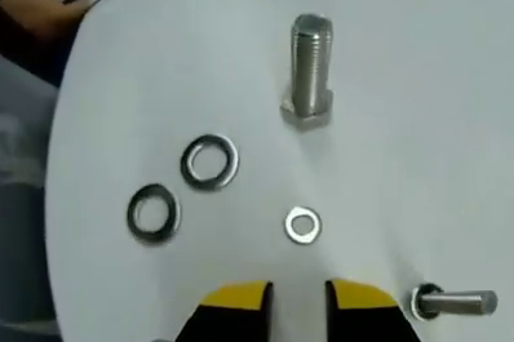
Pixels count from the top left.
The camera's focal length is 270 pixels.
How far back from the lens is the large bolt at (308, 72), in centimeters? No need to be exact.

Around 13cm.

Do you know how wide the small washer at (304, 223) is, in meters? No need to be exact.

Somewhere near 0.02m.

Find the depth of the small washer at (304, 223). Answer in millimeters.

Somewhere near 141mm.

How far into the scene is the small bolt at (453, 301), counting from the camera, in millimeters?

Looks like 86mm.

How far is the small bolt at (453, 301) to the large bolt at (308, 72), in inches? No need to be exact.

Roughly 5in.

